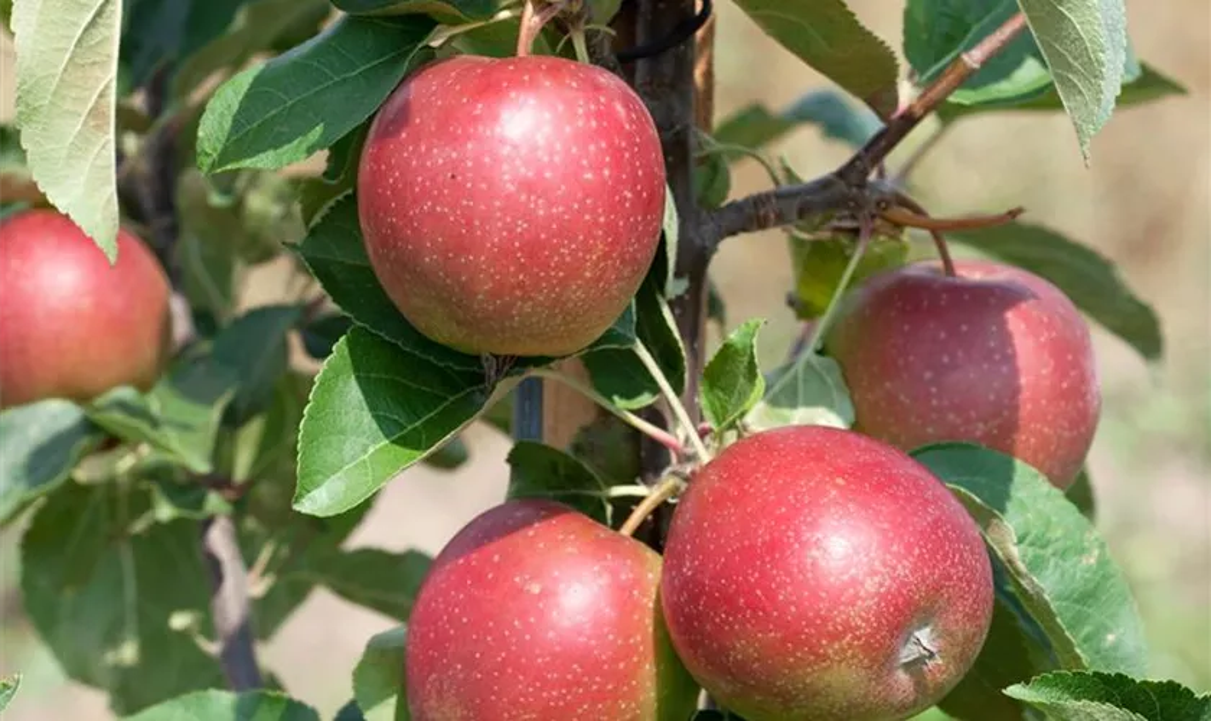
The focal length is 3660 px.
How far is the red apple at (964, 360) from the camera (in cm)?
92.3
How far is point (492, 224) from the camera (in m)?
0.80
